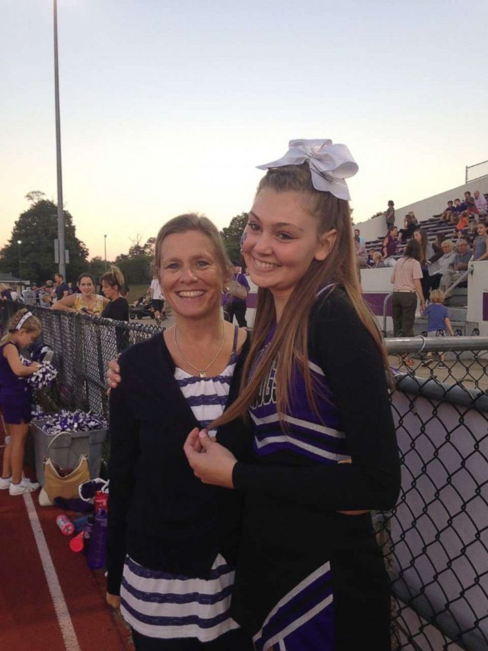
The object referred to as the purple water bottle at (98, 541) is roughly 0.25 metres long.
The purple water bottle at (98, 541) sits 3.46 metres from the camera.
